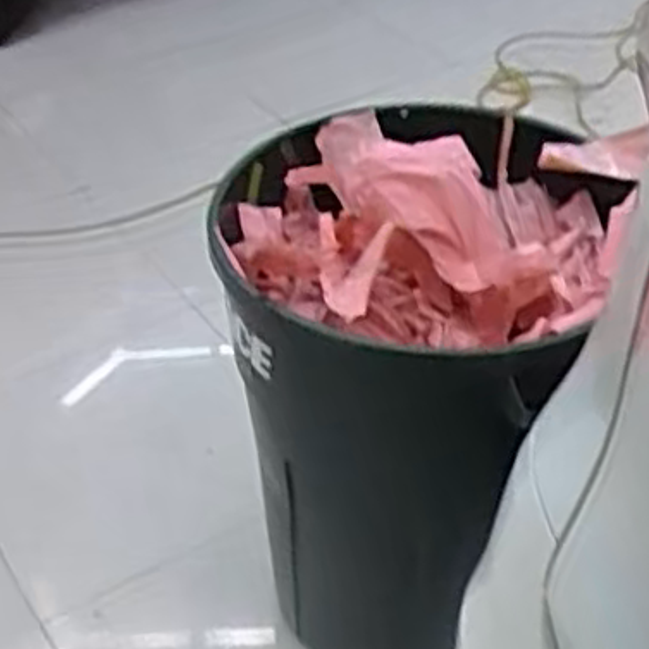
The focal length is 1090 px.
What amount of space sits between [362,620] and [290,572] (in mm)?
130

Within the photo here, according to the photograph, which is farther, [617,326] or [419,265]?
[419,265]

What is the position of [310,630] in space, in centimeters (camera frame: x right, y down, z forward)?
(-2.0, 46.1, 161.4)

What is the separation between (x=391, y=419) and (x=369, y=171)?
0.969 feet

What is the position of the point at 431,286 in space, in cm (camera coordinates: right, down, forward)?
(12.6, -4.4, 129.5)

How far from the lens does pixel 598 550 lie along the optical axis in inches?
29.87

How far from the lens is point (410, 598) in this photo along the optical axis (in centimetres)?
148.2

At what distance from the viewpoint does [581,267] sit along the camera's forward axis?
4.311 feet

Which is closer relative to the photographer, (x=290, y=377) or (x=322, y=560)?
(x=290, y=377)

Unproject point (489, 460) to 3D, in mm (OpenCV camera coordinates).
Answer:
(193, 159, 1266)

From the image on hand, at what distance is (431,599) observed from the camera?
1473 mm

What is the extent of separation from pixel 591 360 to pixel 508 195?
67.1cm

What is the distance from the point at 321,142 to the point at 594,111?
1.363m

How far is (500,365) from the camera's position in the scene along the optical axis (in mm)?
1137

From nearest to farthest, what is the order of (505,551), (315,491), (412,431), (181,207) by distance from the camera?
(505,551), (412,431), (315,491), (181,207)

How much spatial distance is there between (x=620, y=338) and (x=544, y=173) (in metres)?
0.714

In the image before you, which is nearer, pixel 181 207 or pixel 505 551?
pixel 505 551

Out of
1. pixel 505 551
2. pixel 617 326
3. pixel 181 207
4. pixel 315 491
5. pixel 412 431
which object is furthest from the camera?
pixel 181 207

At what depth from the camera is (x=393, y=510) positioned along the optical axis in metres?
1.382

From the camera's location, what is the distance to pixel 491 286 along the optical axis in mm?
1279

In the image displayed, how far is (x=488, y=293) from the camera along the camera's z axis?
4.213 feet

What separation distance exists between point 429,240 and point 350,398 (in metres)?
0.207

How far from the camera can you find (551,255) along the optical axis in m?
1.308
